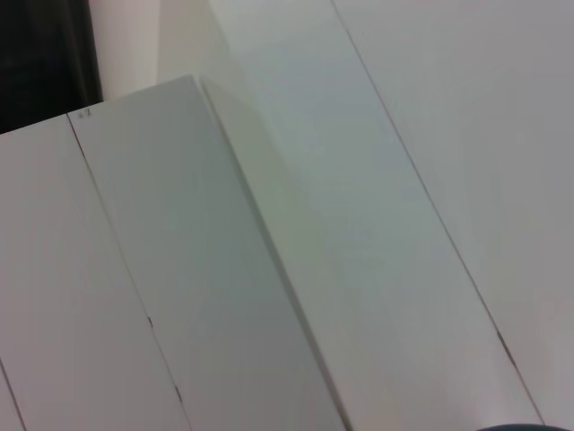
**Is point 452,99 farther from the camera than point 190,57? True or false?**
false

**In this picture, how far from the camera is point 186,141?**
Its depth is about 5.1 ft.

**please estimate depth for point 178,140**
Maybe 5.1 ft.

